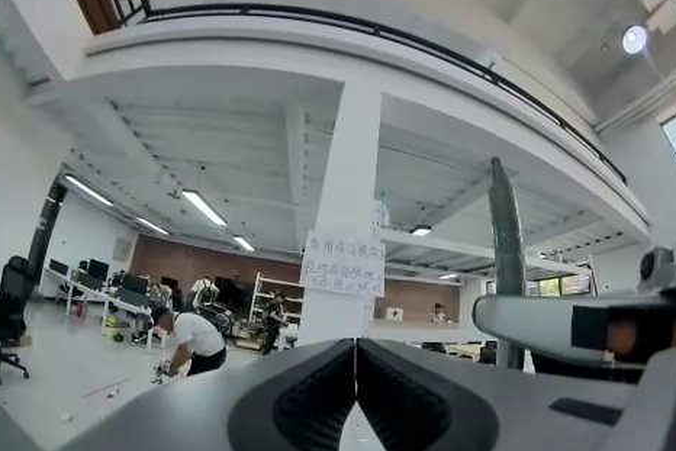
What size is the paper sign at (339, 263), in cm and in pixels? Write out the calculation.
Actual size: about 28.6 cm
Endpoints: (303, 258), (383, 271)
Size in the image = sqrt((383 - 303)^2 + (271 - 258)^2) = 81 px
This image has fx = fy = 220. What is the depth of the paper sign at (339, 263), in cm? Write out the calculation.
Distance = focal length * actual size / size in the image = 220 * 28.6 / 81 = 77.7 cm
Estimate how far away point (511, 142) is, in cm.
122.5
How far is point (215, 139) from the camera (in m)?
1.889
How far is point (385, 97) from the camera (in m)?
1.099
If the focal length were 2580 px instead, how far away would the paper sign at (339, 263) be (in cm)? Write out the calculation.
Distance = focal length * actual size / size in the image = 2580 * 28.6 / 81 = 911.0 cm
